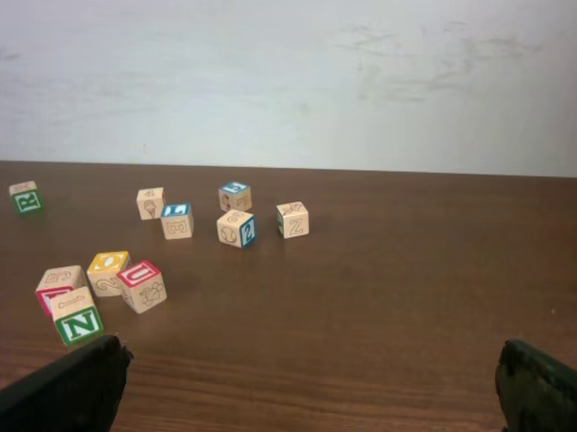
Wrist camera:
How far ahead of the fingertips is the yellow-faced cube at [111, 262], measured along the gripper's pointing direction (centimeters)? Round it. 24 centimeters
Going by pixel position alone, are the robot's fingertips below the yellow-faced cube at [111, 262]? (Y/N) Y
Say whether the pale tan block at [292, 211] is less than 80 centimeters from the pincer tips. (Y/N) Y
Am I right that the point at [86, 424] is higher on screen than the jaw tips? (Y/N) N
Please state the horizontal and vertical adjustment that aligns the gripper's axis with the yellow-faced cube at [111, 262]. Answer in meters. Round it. 0.19 meters to the left and 0.12 meters down
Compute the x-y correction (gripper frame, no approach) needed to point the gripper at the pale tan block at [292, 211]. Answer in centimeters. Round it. 2 centimeters to the left and 11 centimeters down
